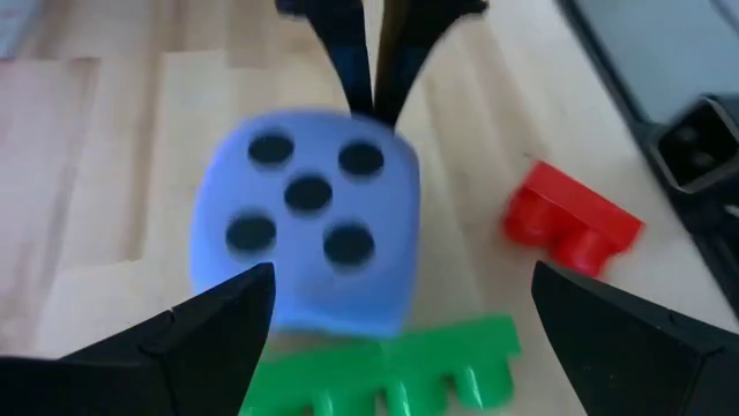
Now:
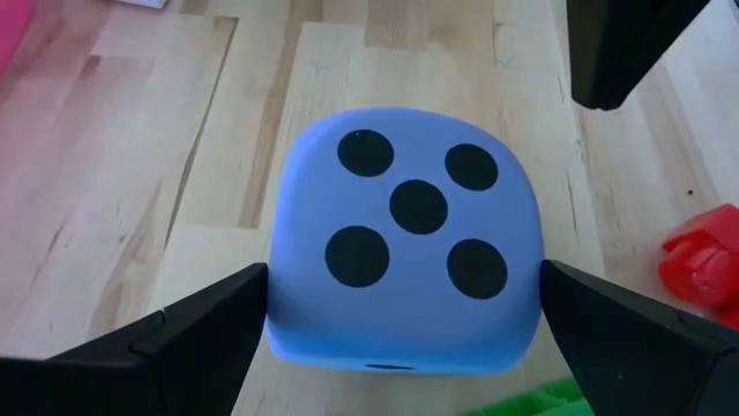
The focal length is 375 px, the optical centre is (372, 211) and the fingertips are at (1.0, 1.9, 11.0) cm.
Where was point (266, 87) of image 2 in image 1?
[133, 122]
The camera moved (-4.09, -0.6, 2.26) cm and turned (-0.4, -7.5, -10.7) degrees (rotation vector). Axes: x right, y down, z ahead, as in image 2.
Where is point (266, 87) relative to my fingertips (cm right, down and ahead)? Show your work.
Match in image 1: (133, 122)
Lens distortion: small
With the camera's turn undone = (133, 122) rotated by (0.4, 7.5, 10.7) degrees = (215, 90)
Parallax in x = 215 - 266 = -51 px
Pixels from centre = 215 - 372 = -157 px
Depth = (focal length * move right - pixels from centre * move ahead) / parallax = (375 * (-4.09) - (-157) * 2.26) / (-51) = (-1533.75 - (-354.82)) / (-51) = -1178.93 / (-51) = 23.1 cm
Right of the camera = (x - centre x) * depth / focal length = (266 - 372) * 23.1 / 375 = -6.5 cm
Down from the camera = (y - centre y) * depth / focal length = (87 - 211) * 23.1 / 375 = -7.6 cm
From the fingertips = (right, down, depth) - fingertips = (-6.5, -7.6, 23.1) - (1.0, 1.9, 11.0) = (-7.5, -9.5, 12.1) cm
Would the fingertips close on that exact spot? no
